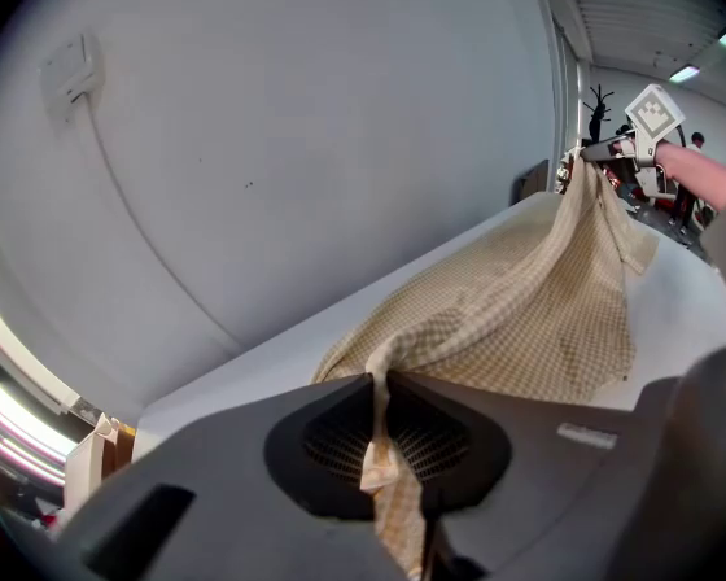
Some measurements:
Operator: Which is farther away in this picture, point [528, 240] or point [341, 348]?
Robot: point [528, 240]
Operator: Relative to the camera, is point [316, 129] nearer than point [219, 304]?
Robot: Yes.
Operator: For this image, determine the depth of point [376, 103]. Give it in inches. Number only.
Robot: 9.8
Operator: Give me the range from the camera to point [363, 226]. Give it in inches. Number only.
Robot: 14.1
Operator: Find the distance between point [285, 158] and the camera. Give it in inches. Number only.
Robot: 9.3
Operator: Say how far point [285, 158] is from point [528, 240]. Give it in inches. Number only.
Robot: 17.2
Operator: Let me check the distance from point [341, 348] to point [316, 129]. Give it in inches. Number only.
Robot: 12.3
